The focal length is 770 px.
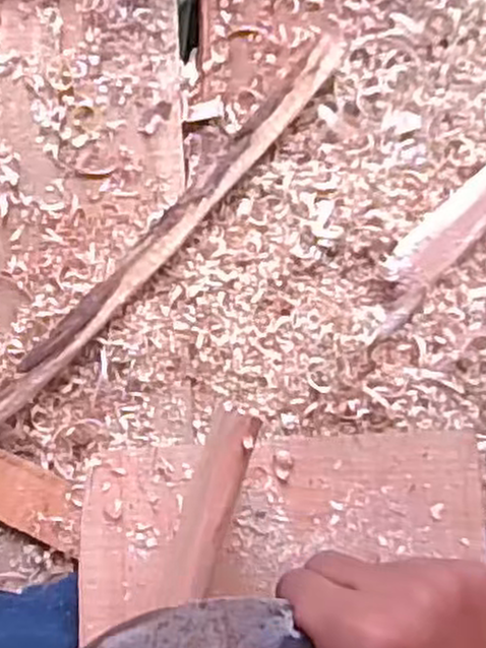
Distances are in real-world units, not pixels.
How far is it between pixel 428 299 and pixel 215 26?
0.245m

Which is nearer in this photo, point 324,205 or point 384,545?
point 384,545

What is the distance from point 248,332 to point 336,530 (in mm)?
210

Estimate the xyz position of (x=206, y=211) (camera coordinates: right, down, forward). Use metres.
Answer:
(-0.028, -0.075, 0.562)

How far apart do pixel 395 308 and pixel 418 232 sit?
5.3cm

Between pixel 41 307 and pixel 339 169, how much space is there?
0.231 metres

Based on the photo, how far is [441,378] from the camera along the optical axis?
554 millimetres

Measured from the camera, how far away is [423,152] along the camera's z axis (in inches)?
23.05

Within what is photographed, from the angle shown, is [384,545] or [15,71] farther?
[15,71]

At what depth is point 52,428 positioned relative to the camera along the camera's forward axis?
546 millimetres

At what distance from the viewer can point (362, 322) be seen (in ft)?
1.846

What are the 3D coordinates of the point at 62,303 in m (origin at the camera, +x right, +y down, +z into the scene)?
(-0.132, -0.014, 0.560)

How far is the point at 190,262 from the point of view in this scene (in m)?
0.565

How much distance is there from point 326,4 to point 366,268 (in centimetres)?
18.9

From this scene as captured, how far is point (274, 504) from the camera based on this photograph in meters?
0.383

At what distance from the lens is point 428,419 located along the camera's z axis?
0.549 m

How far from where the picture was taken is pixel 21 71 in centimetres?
58.1

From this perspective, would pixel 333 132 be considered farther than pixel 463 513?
Yes

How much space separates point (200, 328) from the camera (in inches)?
21.97

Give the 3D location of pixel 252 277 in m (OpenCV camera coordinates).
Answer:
(0.005, -0.030, 0.568)

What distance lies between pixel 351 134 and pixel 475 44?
10.0 centimetres
